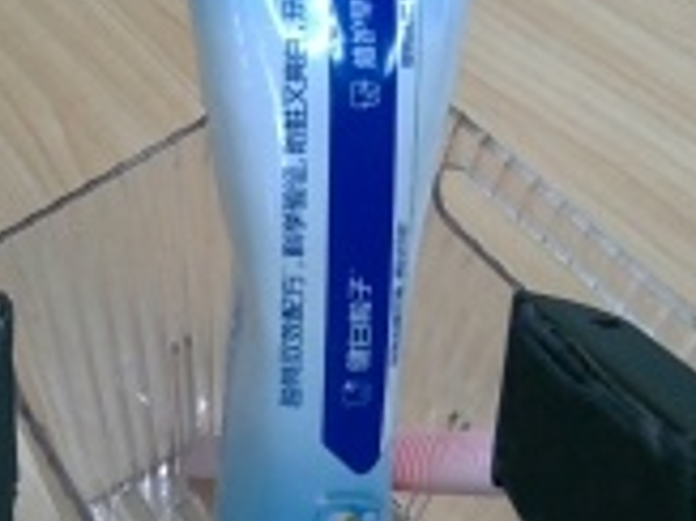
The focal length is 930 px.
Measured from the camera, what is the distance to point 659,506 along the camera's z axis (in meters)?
0.077

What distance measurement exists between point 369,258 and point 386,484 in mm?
40

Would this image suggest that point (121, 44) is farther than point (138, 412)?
Yes

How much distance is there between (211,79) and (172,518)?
0.128 metres

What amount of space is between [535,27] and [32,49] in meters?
0.196

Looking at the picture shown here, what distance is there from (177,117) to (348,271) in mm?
197

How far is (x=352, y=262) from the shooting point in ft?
0.498

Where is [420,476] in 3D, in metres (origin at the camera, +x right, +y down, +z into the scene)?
(0.013, 0.042, 0.183)

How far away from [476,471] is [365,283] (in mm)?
46

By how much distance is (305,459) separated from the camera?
0.153 meters

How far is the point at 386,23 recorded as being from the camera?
15.0 cm

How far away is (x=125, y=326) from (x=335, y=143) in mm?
69

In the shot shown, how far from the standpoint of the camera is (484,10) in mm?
387

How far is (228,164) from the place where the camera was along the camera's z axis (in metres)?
0.158

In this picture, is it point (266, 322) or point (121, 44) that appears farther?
point (121, 44)

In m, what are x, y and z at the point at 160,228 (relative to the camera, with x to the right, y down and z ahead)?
(-0.037, -0.006, 0.180)

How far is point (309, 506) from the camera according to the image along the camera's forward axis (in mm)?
154

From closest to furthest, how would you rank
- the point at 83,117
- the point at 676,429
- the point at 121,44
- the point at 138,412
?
the point at 676,429 < the point at 138,412 < the point at 83,117 < the point at 121,44

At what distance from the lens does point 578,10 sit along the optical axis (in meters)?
0.393

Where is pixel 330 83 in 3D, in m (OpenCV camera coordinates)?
(-0.003, -0.028, 0.150)

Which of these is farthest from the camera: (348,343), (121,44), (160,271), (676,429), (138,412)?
(121,44)

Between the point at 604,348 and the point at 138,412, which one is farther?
the point at 138,412

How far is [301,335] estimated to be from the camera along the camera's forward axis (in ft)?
0.497
